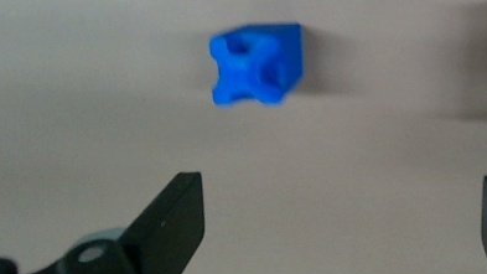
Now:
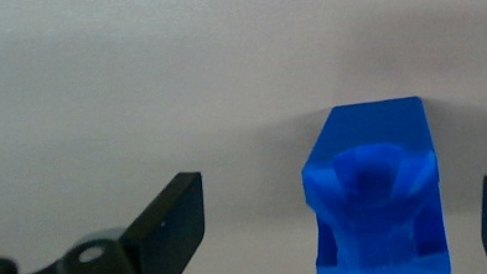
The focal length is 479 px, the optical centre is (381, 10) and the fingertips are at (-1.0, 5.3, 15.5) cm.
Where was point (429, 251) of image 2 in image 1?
[269, 86]
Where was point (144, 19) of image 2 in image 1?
out of view
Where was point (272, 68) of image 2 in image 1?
out of view
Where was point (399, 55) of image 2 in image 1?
out of view
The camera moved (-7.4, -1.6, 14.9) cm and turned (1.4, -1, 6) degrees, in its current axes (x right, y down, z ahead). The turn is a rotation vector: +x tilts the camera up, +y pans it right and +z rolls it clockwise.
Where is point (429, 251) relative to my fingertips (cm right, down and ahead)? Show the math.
Match in image 1: (269, 86)
Lens distortion: small
Without the rotation = (269, 86) rotated by (-1.4, 1, -6) degrees = (286, 109)
Disparity in x = 286 − 429 = -143 px
Pixels from centre = 286 − 381 = -95 px
Depth = (focal length × move right − pixels from centre × move ahead) ÷ disparity = (479 × (-7.4) − (-95) × 14.9) ÷ (-143) = (-3544.6 − (-1415.5)) ÷ (-143) = -2129.1 ÷ (-143) = 14.9 cm
Right of the camera = (x − centre x) × depth ÷ focal length = (429 − 381) × 14.9 ÷ 479 = 1.5 cm
Down from the camera = (y − centre y) × depth ÷ focal length = (251 − 10) × 14.9 ÷ 479 = 7.5 cm
From the fingertips = (right, down, depth) − fingertips = (1.5, 7.5, 14.9) − (-1.0, 5.3, 15.5) = (2.5, 2.2, -0.6) cm
Between the fingers? no
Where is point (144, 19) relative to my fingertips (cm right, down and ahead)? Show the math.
Match in image 1: out of view, so can't triangulate
Depth ≈ 23.1 cm
Right of the camera = (x − centre x) × depth ÷ focal length = (144 − 381) × 23.1 ÷ 479 = -11.4 cm
Down from the camera = (y − centre y) × depth ÷ focal length = (19 − 10) × 23.1 ÷ 479 = 0.4 cm
From the fingertips = (right, down, depth) − fingertips = (-11.4, 0.4, 23.1) − (-1.0, 5.3, 15.5) = (-10.4, -4.9, 7.6) cm
Between the fingers? no
